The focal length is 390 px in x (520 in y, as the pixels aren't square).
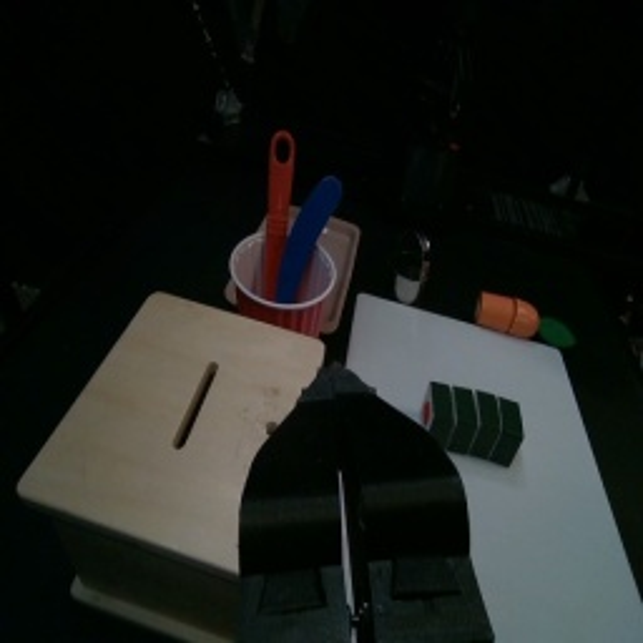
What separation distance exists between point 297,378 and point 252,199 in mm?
418

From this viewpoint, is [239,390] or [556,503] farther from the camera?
[556,503]

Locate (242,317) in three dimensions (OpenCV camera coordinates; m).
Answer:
(-0.062, -0.006, 0.303)

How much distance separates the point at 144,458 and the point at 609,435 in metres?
0.455

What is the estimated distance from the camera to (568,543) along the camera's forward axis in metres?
0.329

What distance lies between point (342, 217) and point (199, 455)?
1.517 ft

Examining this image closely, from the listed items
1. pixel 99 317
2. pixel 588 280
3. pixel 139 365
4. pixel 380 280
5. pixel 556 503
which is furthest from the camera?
pixel 588 280

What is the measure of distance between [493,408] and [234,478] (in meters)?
0.254

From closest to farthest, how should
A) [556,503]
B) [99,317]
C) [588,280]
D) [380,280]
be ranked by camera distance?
[556,503] → [99,317] → [380,280] → [588,280]

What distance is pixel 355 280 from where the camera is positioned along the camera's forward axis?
1.750ft

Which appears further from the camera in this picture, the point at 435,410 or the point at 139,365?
the point at 435,410

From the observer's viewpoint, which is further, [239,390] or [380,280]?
[380,280]

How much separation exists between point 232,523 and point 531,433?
0.327m

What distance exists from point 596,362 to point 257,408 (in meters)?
0.454

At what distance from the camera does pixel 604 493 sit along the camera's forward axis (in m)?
0.365

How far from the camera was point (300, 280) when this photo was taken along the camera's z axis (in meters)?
0.377

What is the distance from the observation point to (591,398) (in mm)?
446

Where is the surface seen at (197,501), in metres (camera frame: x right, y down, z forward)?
(-0.069, 0.071, 0.212)

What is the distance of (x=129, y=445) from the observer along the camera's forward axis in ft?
0.743

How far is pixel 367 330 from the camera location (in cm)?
46.6

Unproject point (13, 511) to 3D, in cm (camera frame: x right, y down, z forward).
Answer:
(-23.6, 10.5, 29.4)

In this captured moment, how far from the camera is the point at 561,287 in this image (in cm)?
58.5

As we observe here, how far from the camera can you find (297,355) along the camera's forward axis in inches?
11.28
